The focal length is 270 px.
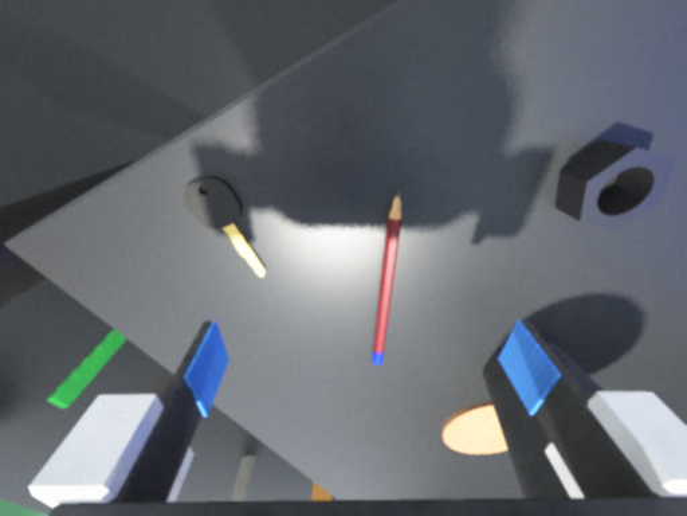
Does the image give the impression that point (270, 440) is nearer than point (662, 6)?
No

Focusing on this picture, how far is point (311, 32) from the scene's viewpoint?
0.77 metres

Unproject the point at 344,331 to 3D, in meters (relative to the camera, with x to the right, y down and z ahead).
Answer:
(0.000, 0.049, 0.181)

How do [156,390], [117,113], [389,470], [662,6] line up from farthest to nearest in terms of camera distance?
[156,390]
[117,113]
[389,470]
[662,6]

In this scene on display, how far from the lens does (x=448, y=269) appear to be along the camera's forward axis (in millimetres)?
155

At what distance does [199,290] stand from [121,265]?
43 millimetres

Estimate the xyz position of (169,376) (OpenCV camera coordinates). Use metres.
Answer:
(-1.033, 0.706, 1.616)

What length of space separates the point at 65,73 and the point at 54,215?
1116mm

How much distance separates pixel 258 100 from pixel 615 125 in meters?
0.15

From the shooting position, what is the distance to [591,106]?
112 mm

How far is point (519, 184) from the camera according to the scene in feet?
0.42

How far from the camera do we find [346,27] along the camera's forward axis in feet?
2.52

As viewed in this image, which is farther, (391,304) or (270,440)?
(270,440)

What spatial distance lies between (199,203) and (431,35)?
0.393 feet

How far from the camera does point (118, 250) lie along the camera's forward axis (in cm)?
14.8

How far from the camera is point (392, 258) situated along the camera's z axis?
0.14 metres

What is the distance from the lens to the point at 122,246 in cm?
14.7

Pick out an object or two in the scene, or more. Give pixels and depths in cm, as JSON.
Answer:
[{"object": "coaster", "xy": [474, 430], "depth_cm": 24.3}, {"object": "pencil", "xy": [387, 277], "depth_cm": 15.0}, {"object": "key", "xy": [220, 212], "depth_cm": 13.3}, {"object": "nut", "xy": [623, 192], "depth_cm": 12.4}]
